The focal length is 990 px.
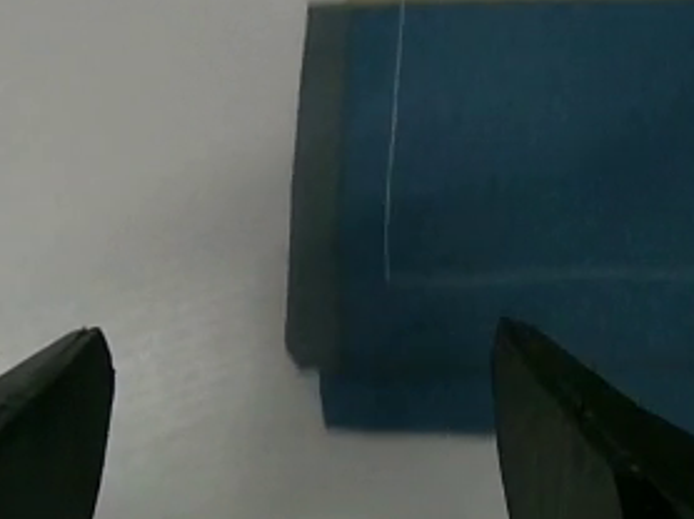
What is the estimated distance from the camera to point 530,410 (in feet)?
0.406

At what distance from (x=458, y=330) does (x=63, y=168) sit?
9.9 centimetres

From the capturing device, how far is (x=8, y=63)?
9.14 inches

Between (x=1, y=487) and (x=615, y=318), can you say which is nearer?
(x=1, y=487)

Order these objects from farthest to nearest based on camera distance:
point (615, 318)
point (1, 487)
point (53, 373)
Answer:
point (615, 318)
point (53, 373)
point (1, 487)

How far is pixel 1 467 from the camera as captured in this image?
100mm

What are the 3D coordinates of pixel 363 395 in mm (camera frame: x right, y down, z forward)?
(4, 31, 227)

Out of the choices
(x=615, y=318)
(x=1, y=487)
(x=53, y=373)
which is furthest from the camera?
(x=615, y=318)

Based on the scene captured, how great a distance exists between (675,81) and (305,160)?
0.280ft

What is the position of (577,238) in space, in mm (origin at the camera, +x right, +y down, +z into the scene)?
(52, -5, 222)

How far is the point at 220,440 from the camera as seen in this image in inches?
9.01

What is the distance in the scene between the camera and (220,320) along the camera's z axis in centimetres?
22.9

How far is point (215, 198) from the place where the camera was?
22.9cm

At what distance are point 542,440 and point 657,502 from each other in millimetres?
35

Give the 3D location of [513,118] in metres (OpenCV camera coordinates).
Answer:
(0.038, -0.032, 0.224)

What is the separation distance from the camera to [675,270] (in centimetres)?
22.0

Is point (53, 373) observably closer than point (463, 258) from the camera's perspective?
Yes

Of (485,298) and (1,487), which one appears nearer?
(1,487)

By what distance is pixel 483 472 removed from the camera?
0.739 feet

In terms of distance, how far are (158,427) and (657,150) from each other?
0.427 ft

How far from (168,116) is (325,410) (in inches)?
3.05

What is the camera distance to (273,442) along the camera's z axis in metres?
0.228
